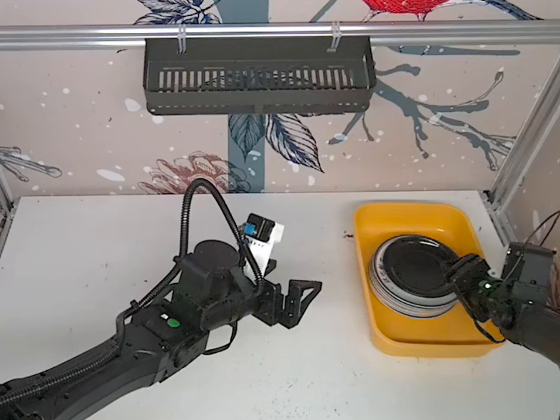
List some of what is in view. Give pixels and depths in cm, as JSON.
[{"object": "black hanging wire basket", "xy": [296, 79], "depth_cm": 106.9}]
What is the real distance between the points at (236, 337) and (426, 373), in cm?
43.5
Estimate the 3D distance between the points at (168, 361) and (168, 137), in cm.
67.5
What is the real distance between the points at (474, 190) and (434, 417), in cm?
59.9
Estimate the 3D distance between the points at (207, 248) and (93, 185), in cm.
68.0
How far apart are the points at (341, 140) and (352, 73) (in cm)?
22.7
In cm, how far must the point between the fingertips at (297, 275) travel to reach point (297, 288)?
10.2
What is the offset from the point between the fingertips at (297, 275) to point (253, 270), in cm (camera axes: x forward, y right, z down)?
-12.0, -7.3, -1.4
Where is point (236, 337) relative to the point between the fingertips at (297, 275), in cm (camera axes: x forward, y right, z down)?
-6.9, -9.5, 8.3
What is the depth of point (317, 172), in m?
1.227
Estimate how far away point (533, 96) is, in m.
1.064
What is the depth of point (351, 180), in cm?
123.4
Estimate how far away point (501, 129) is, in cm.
113.0
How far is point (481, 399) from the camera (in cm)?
94.5
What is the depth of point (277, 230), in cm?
71.0
